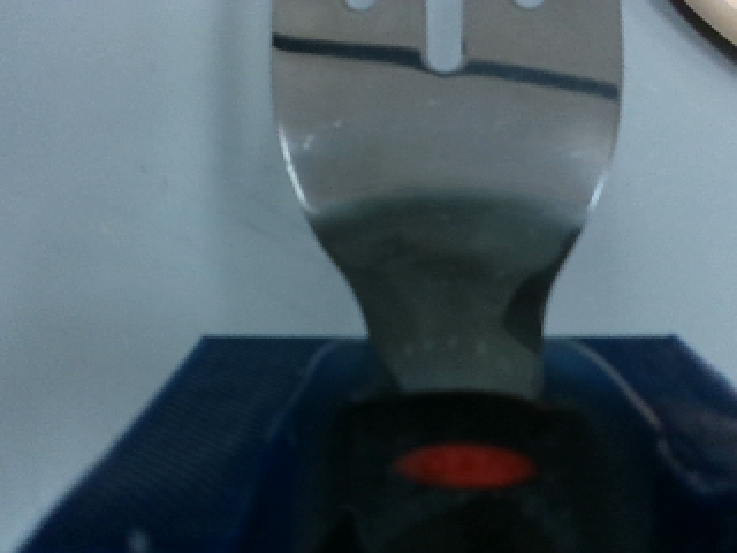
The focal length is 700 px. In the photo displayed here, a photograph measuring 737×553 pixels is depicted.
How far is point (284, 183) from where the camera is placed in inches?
6.53

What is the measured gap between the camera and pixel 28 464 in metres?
0.14

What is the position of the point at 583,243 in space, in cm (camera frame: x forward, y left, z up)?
(16.3, -4.7, 0.7)

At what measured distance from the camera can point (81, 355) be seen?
15.1 cm

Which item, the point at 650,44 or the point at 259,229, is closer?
the point at 259,229

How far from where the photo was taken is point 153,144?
168 mm

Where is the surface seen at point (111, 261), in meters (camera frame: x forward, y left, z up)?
(0.158, 0.060, 0.003)

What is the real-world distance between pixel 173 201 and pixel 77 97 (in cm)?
3.8

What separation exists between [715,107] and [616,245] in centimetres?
4.7

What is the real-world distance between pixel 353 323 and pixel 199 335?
3.3 cm

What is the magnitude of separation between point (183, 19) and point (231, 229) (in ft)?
0.20

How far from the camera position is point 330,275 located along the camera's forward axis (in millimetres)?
158

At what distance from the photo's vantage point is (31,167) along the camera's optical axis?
6.52 inches

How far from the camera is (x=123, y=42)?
7.02 inches

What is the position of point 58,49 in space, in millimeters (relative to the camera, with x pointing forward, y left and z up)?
(177, 80, 56)

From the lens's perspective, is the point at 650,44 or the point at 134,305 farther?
the point at 650,44

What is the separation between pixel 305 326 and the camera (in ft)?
0.51

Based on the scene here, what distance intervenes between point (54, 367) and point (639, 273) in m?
0.13

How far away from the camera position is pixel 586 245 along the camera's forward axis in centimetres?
16.3

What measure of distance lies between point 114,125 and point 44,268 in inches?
1.50
